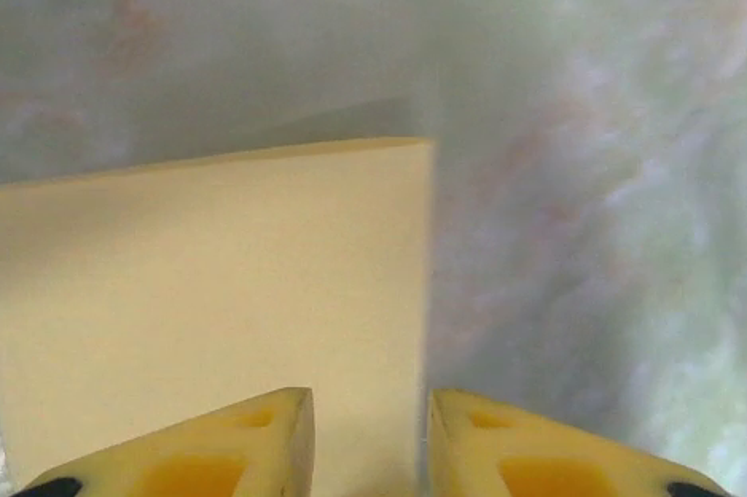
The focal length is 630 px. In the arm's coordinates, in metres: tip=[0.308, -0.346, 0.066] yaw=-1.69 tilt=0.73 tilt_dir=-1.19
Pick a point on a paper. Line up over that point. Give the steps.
Paper: pixel (204, 297)
Spot straight below the gripper: (224, 286)
Gap right in the image: about -0.004 m
Gap up in the image: about -0.001 m
Image right, in the arm's axes = (cos(yaw), sin(yaw)) = (cos(-1.69), sin(-1.69)) = (-0.119, -0.993)
Image up, in the arm's axes = (-sin(yaw), cos(yaw)) = (0.993, -0.119)
Move = gap right * image right + gap up * image up = -0.004 * (-0.119, -0.993) + (-0.001) * (0.993, -0.119) = (-0.001, 0.004) m
Target = tip + move = (0.308, -0.346) + (-0.001, 0.004) = (0.307, -0.342) m
Distance to move = sqrt((-0.001)^2 + 0.004^2) = 0.004 m
Lined up before moving (within 0.02 m)? 0.004 < 0.02, so yes
